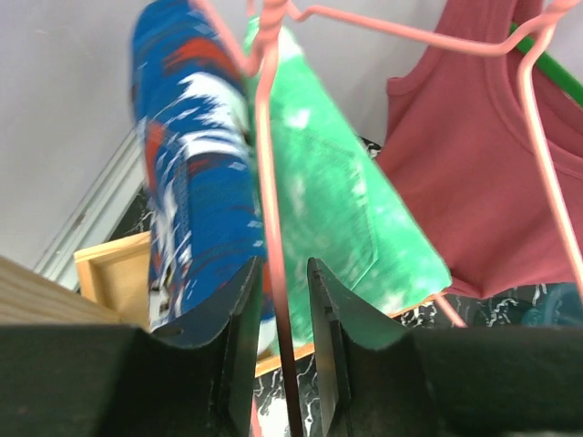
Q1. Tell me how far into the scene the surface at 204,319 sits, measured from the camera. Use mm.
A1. 82 millimetres

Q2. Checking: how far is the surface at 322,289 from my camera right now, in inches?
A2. 4.3 inches

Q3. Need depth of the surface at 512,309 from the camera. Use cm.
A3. 62.9 centimetres

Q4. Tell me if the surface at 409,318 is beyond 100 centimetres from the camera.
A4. No

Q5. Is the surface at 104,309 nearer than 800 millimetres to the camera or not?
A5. Yes

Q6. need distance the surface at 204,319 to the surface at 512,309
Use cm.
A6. 69.9 centimetres

